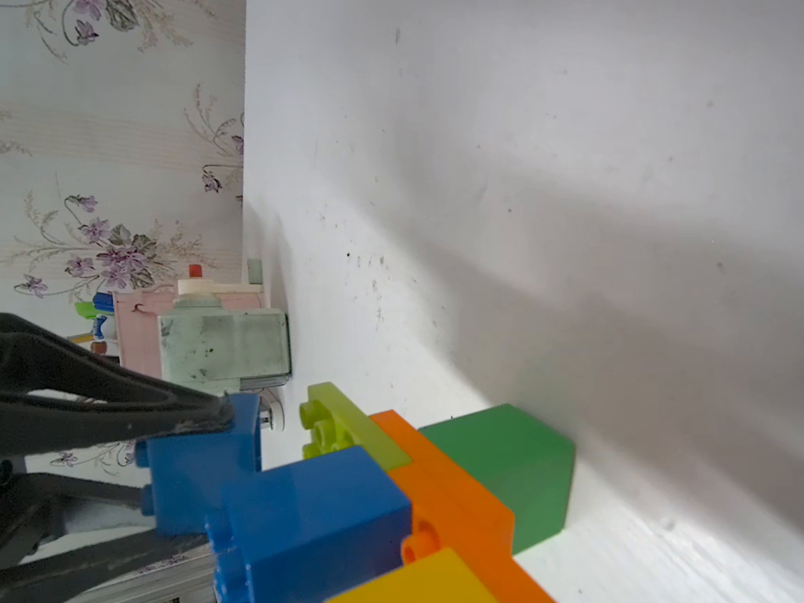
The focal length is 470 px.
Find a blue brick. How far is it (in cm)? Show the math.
Pixel: (310, 528)
Edge pixels: (215, 574), (410, 525)
Apparent span = sqrt((410 - 215)^2 + (574 - 525)^2) = 201 px
Physical span: about 4.2 cm
Distance from the camera = focal length * physical span / apparent span = 470 * 4.2 / 201 = 9.8 cm
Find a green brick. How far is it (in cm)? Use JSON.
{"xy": [520, 467], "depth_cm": 13.7}
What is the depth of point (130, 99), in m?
0.454
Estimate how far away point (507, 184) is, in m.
0.158
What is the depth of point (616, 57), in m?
0.122
